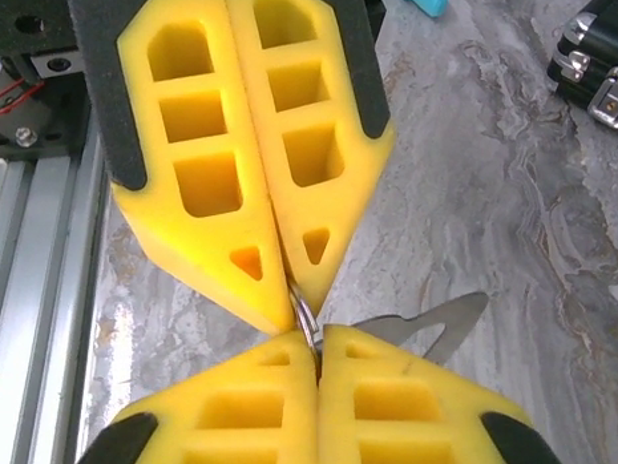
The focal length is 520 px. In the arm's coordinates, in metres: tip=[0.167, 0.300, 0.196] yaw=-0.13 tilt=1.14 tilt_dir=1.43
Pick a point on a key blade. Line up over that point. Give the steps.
Key blade: pixel (460, 314)
Where the gripper would land: (318, 355)
Offset right in the picture ≈ 0.080 m
Offset up in the picture ≈ 0.081 m
Picture right, in the arm's axes = (cos(yaw), sin(yaw)) = (cos(-0.13), sin(-0.13)) = (0.992, -0.130)
Picture up, in the arm's axes = (-sin(yaw), cos(yaw)) = (0.130, 0.992)
Move = offset right * picture right + offset up * picture up = 0.080 * (0.992, -0.130) + 0.081 * (0.130, 0.992) = (0.090, 0.070) m
Target = tip + move = (0.167, 0.300) + (0.090, 0.070) = (0.257, 0.370) m
Distance to move = sqrt(0.090^2 + 0.070^2) = 0.114 m
Lined up already (within 0.02 m)? 0.114 >= 0.02, so no
